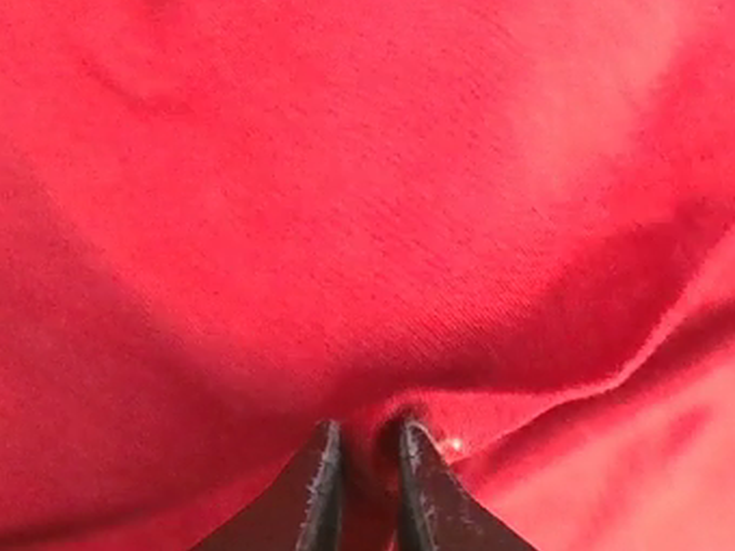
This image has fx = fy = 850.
Moving straight along its axis, the tool tip reaches the level of the red cloth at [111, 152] after 2 cm.
Relative to the jaws, the side-to-side position of the red cloth is 4 cm to the left.
